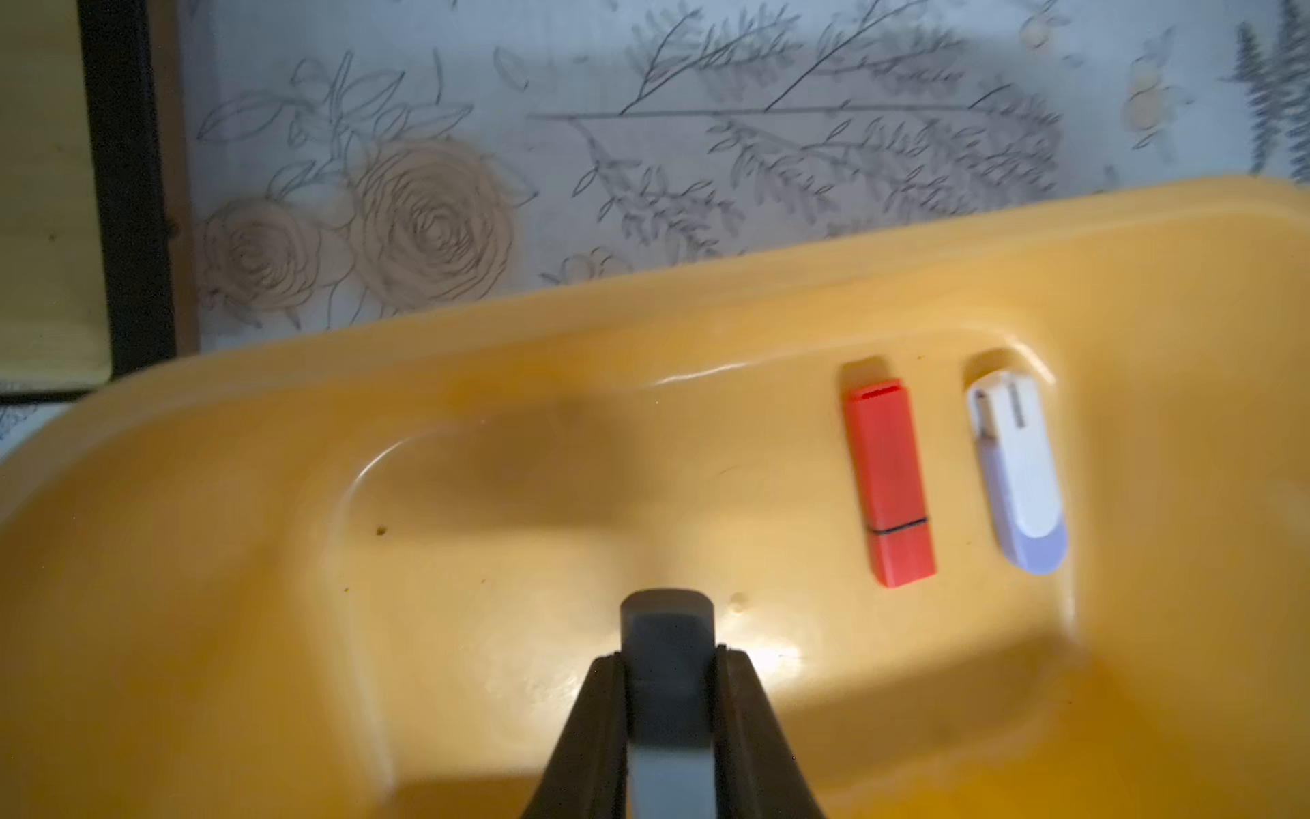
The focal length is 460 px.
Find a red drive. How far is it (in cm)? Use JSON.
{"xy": [880, 428], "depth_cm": 12.5}
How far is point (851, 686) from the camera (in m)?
0.14
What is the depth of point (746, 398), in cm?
12.4
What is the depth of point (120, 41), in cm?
9.6
